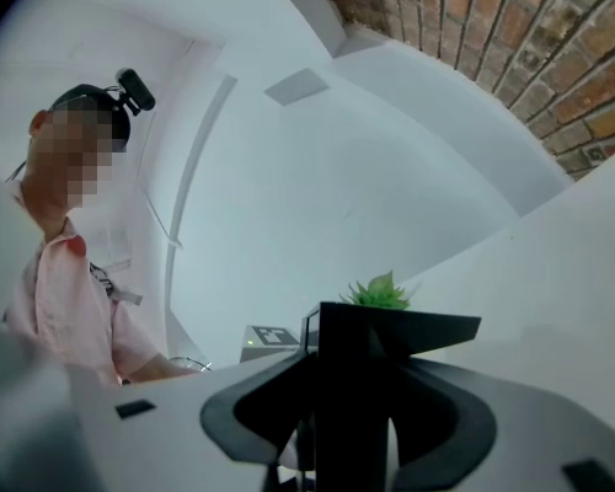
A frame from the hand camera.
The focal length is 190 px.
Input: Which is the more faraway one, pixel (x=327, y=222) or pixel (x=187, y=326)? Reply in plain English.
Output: Pixel (x=187, y=326) lies farther out.
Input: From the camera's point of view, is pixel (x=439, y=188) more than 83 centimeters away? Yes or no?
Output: no
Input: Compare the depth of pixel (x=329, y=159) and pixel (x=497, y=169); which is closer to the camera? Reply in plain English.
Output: Pretty sure it's pixel (x=497, y=169).
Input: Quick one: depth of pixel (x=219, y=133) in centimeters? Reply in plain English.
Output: Around 102.2 centimeters.
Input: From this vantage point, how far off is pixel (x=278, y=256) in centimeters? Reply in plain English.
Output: About 92.7 centimeters from the camera.
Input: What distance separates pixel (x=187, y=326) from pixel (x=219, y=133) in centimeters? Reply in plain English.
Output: I get 181.6 centimeters.
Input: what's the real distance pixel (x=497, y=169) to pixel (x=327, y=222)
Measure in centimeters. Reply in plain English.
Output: I get 61.4 centimeters.
